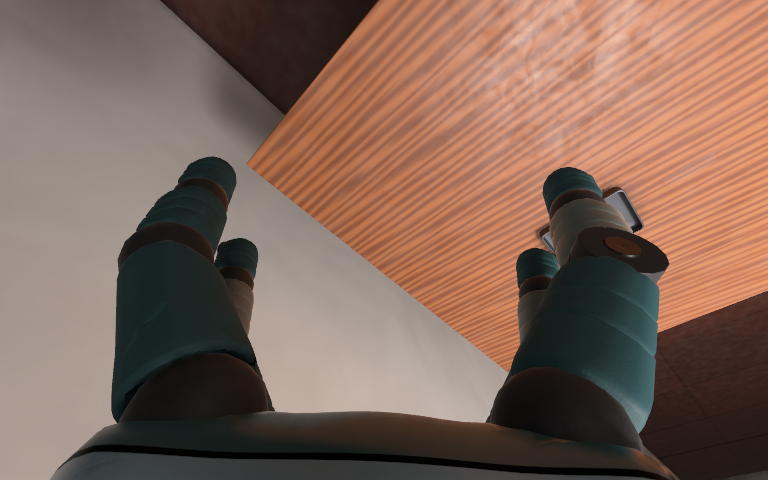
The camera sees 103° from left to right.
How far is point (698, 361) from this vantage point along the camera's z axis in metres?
2.064

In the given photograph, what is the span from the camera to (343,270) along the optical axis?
0.919 metres

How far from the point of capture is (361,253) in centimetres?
64.2

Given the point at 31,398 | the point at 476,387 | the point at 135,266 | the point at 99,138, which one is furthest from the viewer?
the point at 476,387

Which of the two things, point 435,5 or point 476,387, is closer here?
point 435,5

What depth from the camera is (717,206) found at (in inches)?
21.76

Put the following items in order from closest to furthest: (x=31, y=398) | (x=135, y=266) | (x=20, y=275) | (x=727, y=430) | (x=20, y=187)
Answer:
(x=135, y=266), (x=31, y=398), (x=20, y=275), (x=20, y=187), (x=727, y=430)

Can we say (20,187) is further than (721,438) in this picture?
No

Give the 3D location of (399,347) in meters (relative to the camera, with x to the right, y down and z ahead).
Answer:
(0.046, 0.317, 0.909)

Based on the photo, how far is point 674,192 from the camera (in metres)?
0.539

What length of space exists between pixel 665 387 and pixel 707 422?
0.791 metres

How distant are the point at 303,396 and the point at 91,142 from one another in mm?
614

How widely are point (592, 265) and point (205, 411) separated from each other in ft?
0.239

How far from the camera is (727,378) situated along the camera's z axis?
2168 millimetres

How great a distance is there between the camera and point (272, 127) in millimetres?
1089

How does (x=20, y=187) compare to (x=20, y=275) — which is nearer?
(x=20, y=275)

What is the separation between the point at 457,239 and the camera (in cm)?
61.3

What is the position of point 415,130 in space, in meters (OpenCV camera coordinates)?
(0.050, -0.175, 0.491)

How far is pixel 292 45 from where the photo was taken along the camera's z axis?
107.8cm

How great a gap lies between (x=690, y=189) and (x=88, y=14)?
133.9 cm

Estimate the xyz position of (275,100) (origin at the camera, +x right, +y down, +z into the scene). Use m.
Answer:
(-0.418, -0.537, 1.186)

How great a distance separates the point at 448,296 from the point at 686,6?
1.905 feet

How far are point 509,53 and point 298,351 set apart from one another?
2.100ft
